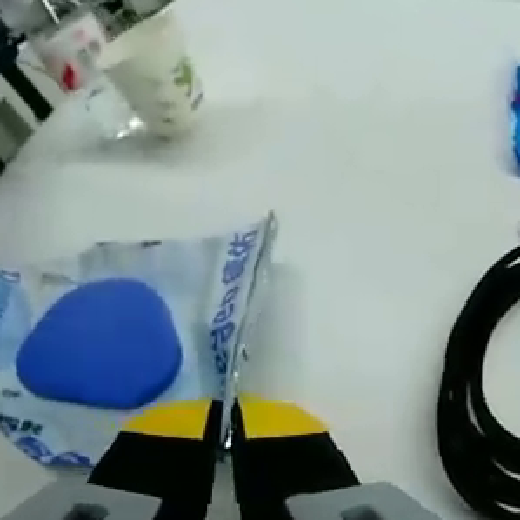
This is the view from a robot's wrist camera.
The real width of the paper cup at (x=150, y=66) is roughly 0.05 meters.
